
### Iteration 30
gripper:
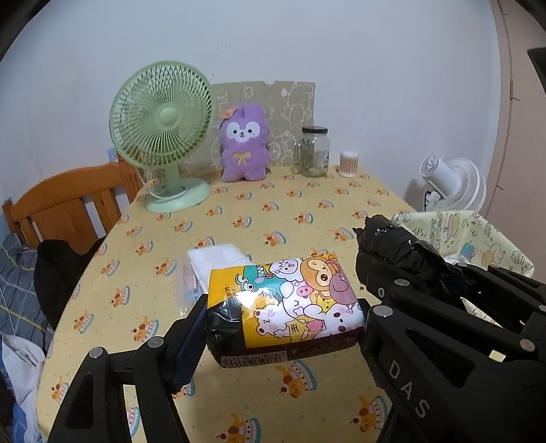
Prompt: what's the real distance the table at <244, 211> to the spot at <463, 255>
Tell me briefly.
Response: Roughly 16.8 inches.

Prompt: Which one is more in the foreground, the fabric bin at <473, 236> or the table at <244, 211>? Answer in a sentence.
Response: The fabric bin is the nearer one.


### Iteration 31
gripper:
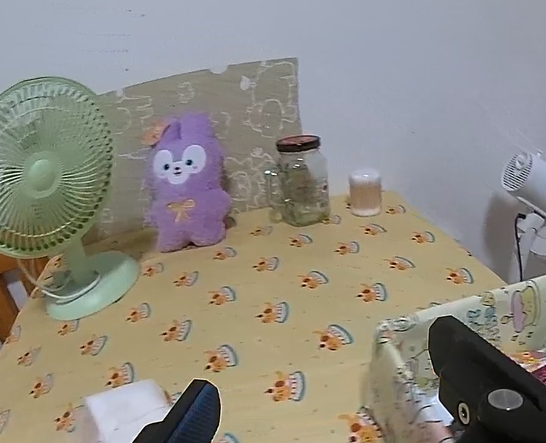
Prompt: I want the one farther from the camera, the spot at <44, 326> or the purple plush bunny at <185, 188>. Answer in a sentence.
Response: My answer is the purple plush bunny at <185, 188>.

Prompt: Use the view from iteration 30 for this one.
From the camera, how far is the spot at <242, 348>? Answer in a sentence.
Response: The spot at <242, 348> sits about 3.4 inches away.

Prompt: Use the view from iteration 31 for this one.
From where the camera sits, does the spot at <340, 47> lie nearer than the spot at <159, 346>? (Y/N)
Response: N.

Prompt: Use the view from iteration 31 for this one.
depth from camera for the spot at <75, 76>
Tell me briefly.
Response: Roughly 23.0 inches from the viewpoint.

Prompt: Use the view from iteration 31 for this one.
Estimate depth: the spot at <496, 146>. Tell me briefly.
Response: 29.5 inches or so.

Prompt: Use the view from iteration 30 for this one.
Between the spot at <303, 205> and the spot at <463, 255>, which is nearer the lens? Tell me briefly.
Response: Going with the spot at <463, 255>.

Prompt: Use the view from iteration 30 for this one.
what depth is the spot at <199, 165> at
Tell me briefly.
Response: Depth: 26.4 inches.

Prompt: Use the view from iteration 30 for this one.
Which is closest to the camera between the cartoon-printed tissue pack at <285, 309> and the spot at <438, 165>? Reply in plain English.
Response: The cartoon-printed tissue pack at <285, 309>, by the look of it.

